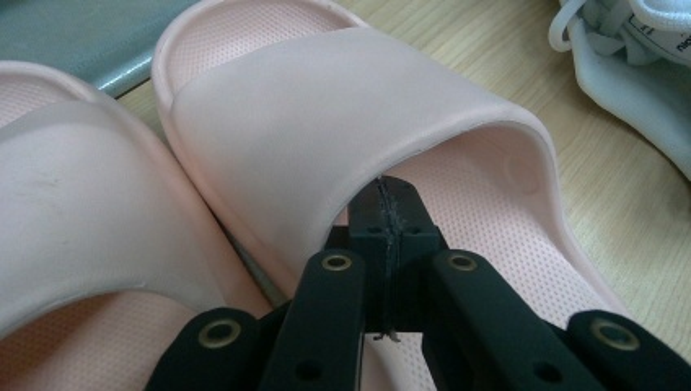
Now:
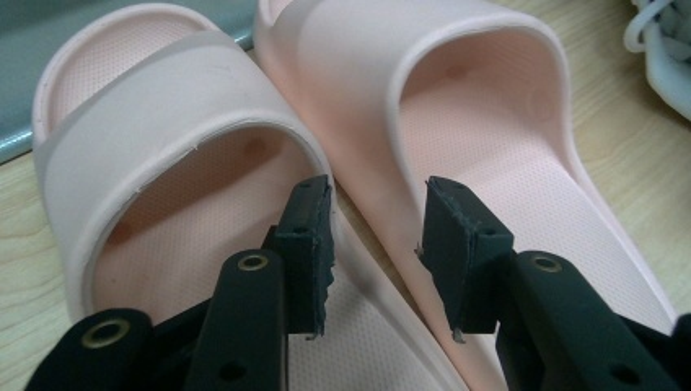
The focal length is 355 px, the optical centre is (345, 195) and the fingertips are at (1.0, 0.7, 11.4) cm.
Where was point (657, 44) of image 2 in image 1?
[583, 42]
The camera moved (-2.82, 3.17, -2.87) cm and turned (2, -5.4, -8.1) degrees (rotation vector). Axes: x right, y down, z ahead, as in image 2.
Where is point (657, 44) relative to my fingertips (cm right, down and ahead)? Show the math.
Match in image 1: (583, 42)
Lens distortion: small
Without the rotation = (583, 42) rotated by (-2, 5.4, 8.1) degrees = (651, 85)
Shift in y = 85 - 44 = 41 px
Pixels from centre = 85 - 195 = -110 px
Depth = (focal length * move down - pixels from centre * move ahead) / shift = (355 * 3.17 - (-110) * (-2.87)) / 41 = (1125.35 - 315.7) / 41 = 809.65 / 41 = 19.7 cm
Right of the camera ~ 17.4 cm
Down from the camera ~ -8.5 cm
Offset = (right, down, depth) - fingertips = (17.4, -8.5, 19.7) - (1.0, 0.7, 11.4) = (16.4, -9.2, 8.3) cm
Between the fingers? no
